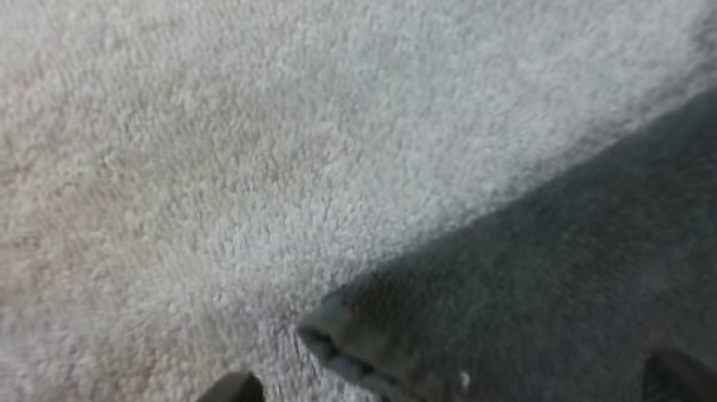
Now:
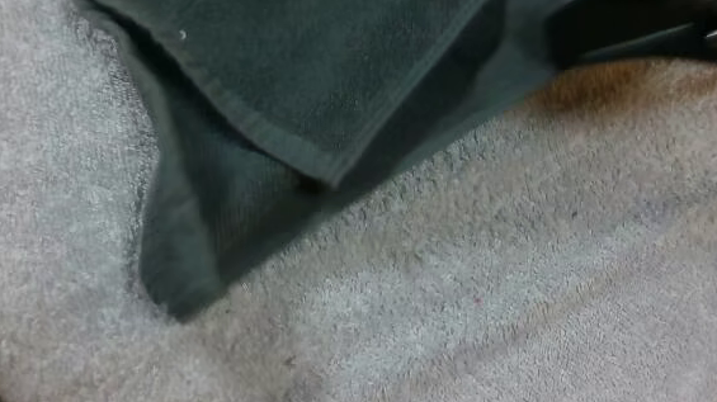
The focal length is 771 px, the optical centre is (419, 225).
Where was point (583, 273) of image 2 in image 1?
out of view
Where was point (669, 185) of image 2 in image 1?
out of view
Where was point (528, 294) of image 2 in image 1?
out of view
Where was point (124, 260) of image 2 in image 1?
out of view
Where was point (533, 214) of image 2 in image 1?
out of view
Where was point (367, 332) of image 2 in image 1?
out of view
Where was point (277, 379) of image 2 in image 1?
out of view
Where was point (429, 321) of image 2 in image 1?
out of view
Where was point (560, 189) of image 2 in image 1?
out of view
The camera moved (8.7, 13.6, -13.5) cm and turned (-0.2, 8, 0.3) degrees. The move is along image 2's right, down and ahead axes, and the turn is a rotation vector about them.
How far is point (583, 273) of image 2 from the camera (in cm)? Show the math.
Match in image 1: out of view, so can't triangulate
Estimated depth: about 38.1 cm
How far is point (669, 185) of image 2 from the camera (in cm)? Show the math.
Match in image 1: out of view, so can't triangulate
Estimated depth: about 41.0 cm
